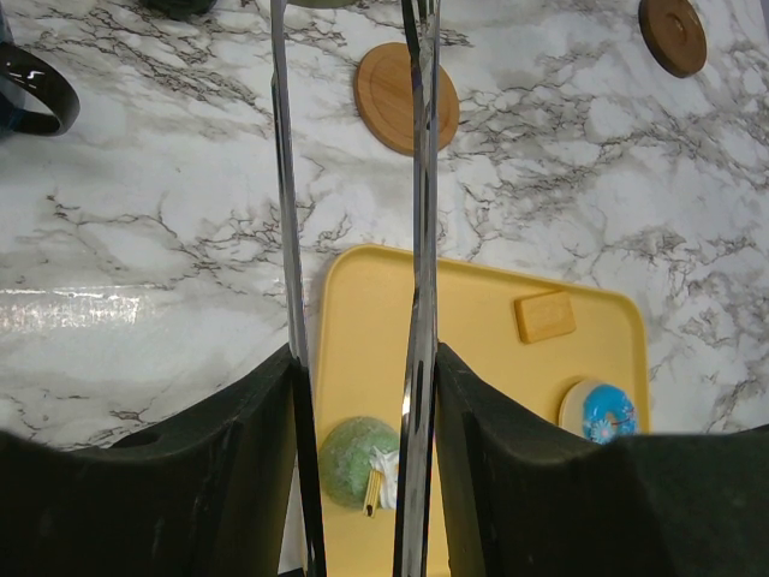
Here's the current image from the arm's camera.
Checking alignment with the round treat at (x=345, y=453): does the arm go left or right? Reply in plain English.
The round treat at (x=345, y=453) is positioned to the gripper's left.
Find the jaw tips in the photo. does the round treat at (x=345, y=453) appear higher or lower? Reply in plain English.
The round treat at (x=345, y=453) is lower in the photo.
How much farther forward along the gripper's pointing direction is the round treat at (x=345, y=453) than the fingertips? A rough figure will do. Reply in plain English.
Moving straight along its axis, the tool tip reaches the level of the round treat at (x=345, y=453) after 2 cm.
